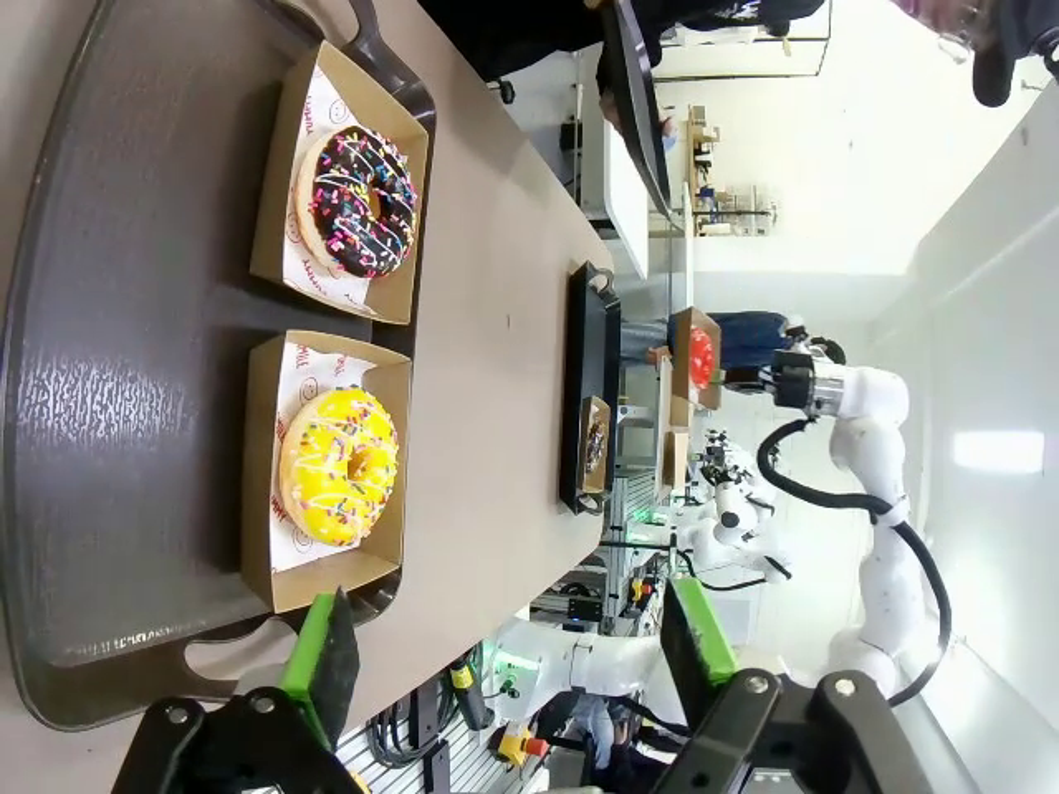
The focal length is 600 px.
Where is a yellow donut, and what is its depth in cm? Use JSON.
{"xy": [340, 442], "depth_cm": 32.3}
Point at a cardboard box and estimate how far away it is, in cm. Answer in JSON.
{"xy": [682, 356], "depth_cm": 83.4}
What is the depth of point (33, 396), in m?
0.178
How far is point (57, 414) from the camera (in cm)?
18.9
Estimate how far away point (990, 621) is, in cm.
229.7
